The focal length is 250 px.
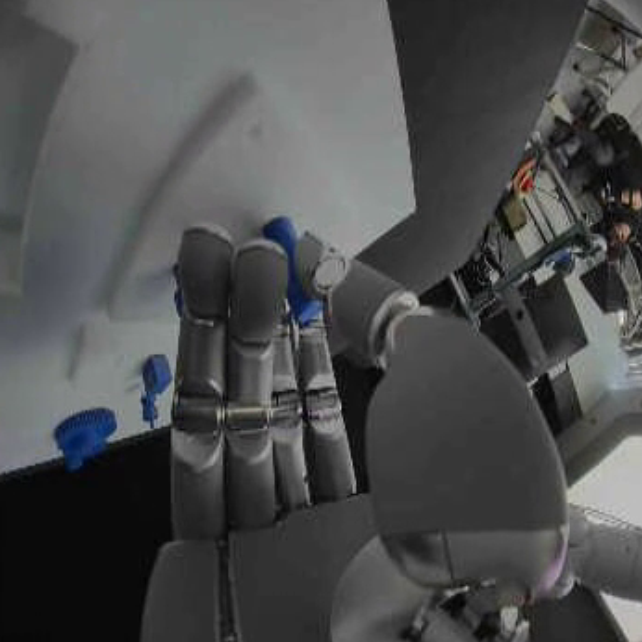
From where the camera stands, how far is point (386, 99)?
0.316ft

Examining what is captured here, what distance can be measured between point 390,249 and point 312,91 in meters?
0.196

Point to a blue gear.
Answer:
(80, 438)

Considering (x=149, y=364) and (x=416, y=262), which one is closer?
(x=149, y=364)

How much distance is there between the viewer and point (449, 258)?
0.422 m

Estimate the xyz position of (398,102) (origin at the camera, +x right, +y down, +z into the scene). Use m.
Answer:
(0.033, -0.084, 0.100)

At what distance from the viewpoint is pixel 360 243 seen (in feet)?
0.681

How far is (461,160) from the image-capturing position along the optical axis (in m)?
0.167

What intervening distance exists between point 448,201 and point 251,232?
0.196 m

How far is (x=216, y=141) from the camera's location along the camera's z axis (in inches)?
3.09

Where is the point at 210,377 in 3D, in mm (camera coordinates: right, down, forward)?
(-38, 15, 81)

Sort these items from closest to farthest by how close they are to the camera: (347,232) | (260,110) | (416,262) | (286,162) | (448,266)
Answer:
1. (260,110)
2. (286,162)
3. (347,232)
4. (416,262)
5. (448,266)

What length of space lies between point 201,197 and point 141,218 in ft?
0.080

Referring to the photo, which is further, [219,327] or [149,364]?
[149,364]

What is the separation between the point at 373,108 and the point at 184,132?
0.258ft

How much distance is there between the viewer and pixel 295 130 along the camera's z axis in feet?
0.304

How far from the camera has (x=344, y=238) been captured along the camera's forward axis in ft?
0.607

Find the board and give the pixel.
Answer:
[140, 95]

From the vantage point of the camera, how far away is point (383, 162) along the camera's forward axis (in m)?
0.133
